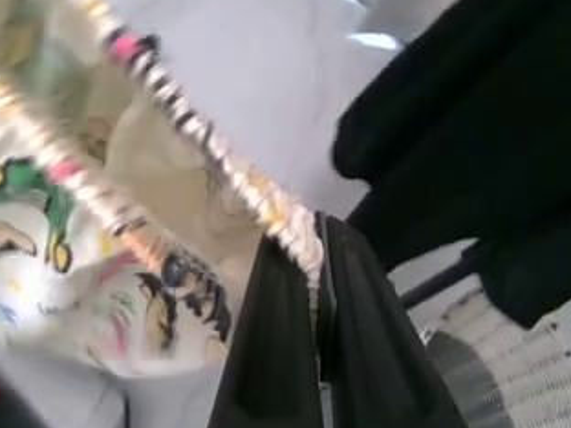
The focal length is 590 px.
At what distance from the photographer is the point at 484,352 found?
89.1 cm

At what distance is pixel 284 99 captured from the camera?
1.367 meters

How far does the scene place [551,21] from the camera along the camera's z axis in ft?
1.763

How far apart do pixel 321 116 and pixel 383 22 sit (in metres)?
0.296

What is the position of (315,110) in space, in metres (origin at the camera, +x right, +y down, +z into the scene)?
(0.068, -0.236, 1.383)

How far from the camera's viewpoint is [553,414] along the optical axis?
0.799m

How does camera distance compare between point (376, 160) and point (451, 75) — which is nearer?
point (451, 75)

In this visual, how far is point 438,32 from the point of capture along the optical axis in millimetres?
702

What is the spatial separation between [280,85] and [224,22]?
0.652 feet

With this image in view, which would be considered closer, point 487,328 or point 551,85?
point 551,85

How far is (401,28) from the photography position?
1.452 meters

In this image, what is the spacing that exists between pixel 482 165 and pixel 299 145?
761 millimetres

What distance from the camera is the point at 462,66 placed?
0.656 meters

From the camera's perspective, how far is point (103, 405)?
71.6cm

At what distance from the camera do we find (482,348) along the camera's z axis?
0.892 metres

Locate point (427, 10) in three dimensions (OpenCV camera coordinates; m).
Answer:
(0.320, -0.460, 1.381)

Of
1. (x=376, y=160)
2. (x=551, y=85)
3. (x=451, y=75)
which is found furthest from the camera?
(x=376, y=160)

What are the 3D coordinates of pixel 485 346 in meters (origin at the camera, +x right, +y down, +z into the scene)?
(0.300, 0.199, 0.889)

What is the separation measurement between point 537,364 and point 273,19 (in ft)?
3.287

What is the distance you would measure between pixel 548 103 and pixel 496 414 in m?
0.543

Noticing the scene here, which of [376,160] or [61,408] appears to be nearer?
[61,408]

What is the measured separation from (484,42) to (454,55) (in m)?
0.047

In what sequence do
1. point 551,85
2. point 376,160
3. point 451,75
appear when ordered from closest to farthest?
point 551,85, point 451,75, point 376,160
